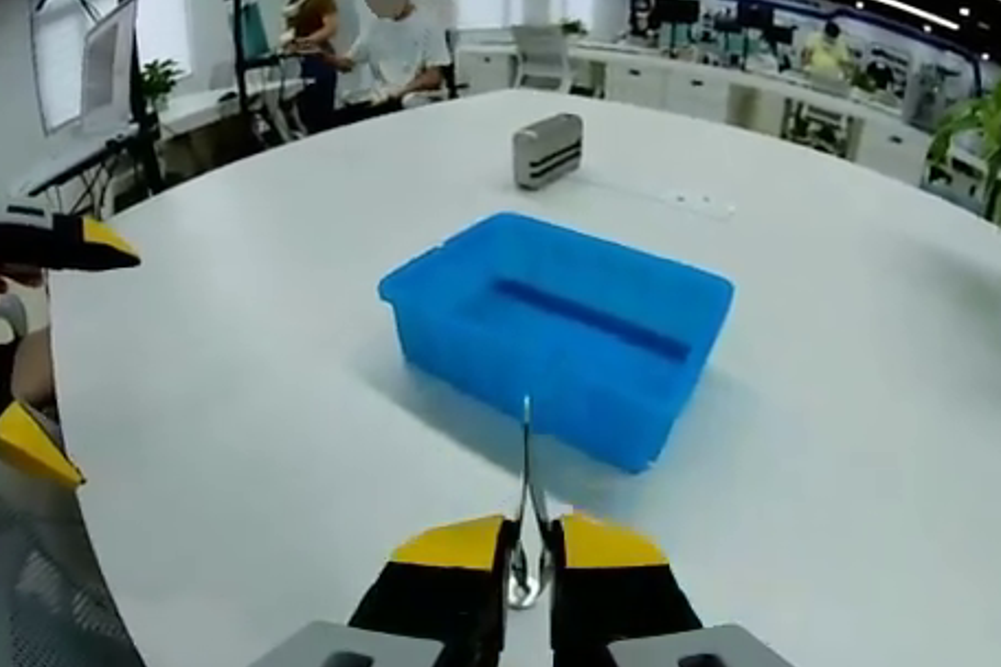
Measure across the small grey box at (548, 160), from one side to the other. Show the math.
Actual span ≈ 7.3 cm
Edge pixels: (548, 119), (548, 183)
Span in pixels = 183 - 119 = 64 px
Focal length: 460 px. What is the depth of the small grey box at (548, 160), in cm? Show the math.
Depth = focal length * actual span / span in pixels = 460 * 7.3 / 64 = 52.5 cm
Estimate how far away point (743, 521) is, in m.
0.181
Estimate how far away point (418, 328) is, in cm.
24.0
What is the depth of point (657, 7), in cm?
399.2
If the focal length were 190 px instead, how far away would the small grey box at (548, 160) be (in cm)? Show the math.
Depth = focal length * actual span / span in pixels = 190 * 7.3 / 64 = 21.7 cm
